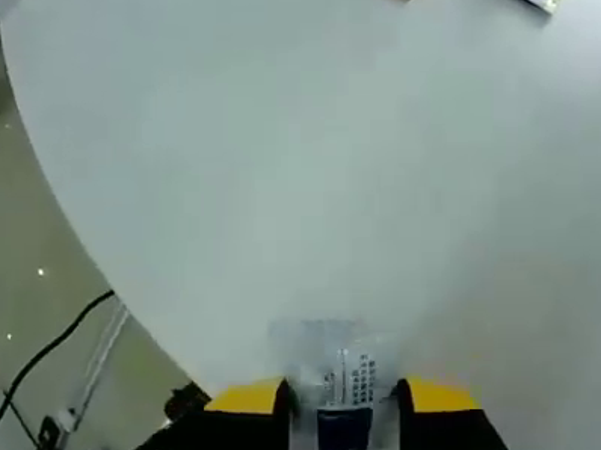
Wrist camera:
Looking through the camera, the point at <385, 56> is about 15.6 centimeters away.
In the comparison between the point at <68, 212> and the point at <107, 388>, the closer to the camera is the point at <68, 212>.
Of the pair the point at <490, 260> and the point at <369, 141>, the one farther out is the point at <369, 141>.
From where the picture was taken, the point at <571, 126> is about 13.3 centimeters away.
The estimated depth of the point at <263, 91> from the camera is 15.8 centimeters.
The point at <263, 91> and the point at <490, 260> are 14.0 centimeters apart.
